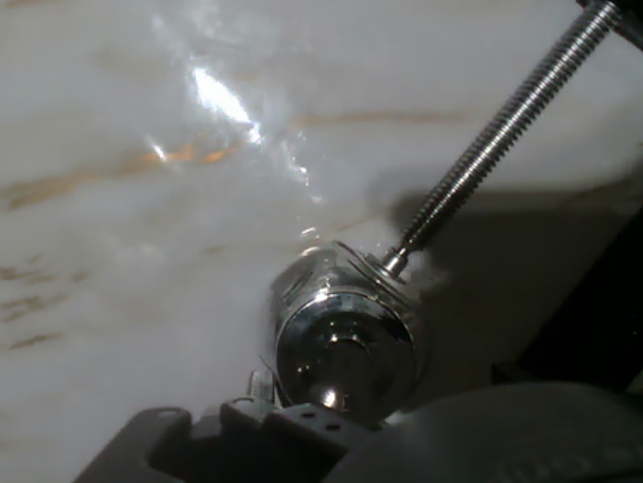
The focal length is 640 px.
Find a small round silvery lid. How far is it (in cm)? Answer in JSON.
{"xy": [346, 353], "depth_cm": 24.6}
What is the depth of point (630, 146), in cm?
31.1
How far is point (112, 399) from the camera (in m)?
0.34
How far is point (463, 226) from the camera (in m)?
0.32
